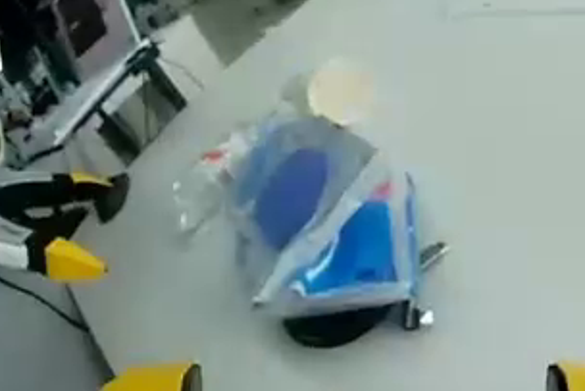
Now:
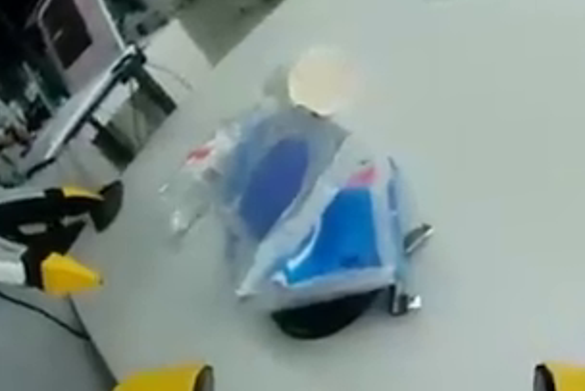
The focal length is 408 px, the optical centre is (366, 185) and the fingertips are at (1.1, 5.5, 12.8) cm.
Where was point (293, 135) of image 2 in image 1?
[313, 146]
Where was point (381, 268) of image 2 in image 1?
[397, 283]
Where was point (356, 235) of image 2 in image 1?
[374, 250]
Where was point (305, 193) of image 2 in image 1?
[328, 206]
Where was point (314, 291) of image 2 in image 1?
[329, 302]
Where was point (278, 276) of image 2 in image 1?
[296, 285]
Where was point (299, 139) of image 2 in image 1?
[319, 150]
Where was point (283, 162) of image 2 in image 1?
[302, 171]
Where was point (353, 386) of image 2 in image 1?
out of view
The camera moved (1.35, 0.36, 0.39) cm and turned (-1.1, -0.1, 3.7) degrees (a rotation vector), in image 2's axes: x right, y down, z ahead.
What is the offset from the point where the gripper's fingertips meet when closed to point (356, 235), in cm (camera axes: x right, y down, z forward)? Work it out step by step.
Match in image 1: (374, 250)
Lens distortion: small
With the camera's turn undone = (374, 250) rotated by (1.1, 0.1, -3.7) degrees = (379, 241)
Shift in x = 379 - 356 = 23 px
Pixels from centre = 379 - 366 = 13 px
Depth = (focal length * move right - pixels from centre * move ahead) / shift = (408 * 1.35 - 13 * 0.39) / 23 = (550.8 - 5.07) / 23 = 545.73 / 23 = 23.7 cm
Right of the camera = (x - centre x) * depth / focal length = (356 - 366) * 23.7 / 408 = -0.6 cm
Down from the camera = (y - centre y) * depth / focal length = (235 - 185) * 23.7 / 408 = 2.9 cm
From the fingertips = (right, down, depth) - fingertips = (-0.6, 2.9, 23.7) - (1.1, 5.5, 12.8) = (-1.7, -2.6, 10.9) cm
Between the fingers? no
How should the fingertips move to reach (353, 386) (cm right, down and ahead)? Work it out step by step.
Match in image 1: out of view, so can't triangulate
Estimated depth ≈ 21.0 cm
Right of the camera ≈ -0.8 cm
Down from the camera ≈ 11.3 cm
From the fingertips = (right, down, depth) - fingertips = (-0.8, 11.3, 21.0) - (1.1, 5.5, 12.8) = (-1.9, 5.8, 8.2) cm
Between the fingers? no
